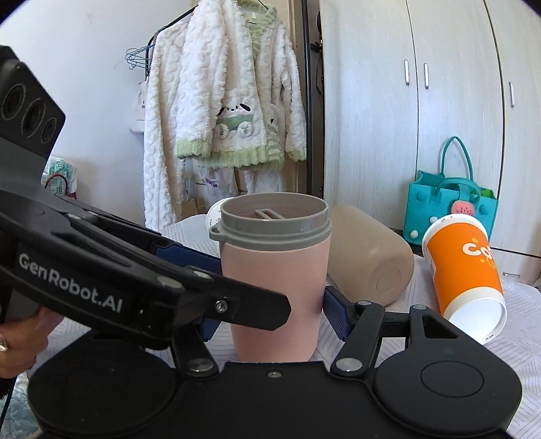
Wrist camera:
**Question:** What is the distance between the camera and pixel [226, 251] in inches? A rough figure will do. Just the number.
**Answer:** 5

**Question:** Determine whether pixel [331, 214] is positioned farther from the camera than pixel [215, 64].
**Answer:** no

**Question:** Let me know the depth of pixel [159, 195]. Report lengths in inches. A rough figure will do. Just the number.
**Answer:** 34

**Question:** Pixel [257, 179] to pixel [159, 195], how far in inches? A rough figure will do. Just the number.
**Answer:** 16

